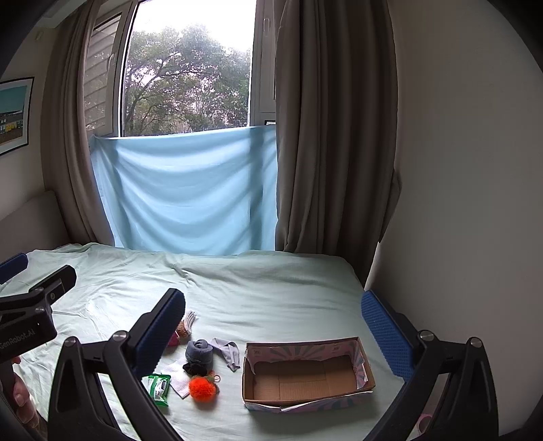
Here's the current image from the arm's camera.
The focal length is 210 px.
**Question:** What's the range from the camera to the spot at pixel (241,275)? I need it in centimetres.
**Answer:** 86.3cm

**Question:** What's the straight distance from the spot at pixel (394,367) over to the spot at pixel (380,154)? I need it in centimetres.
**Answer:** 97.3cm

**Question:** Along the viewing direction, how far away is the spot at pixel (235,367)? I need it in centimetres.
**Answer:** 51.2cm

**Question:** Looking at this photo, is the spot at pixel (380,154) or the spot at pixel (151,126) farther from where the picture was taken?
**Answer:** The spot at pixel (151,126)

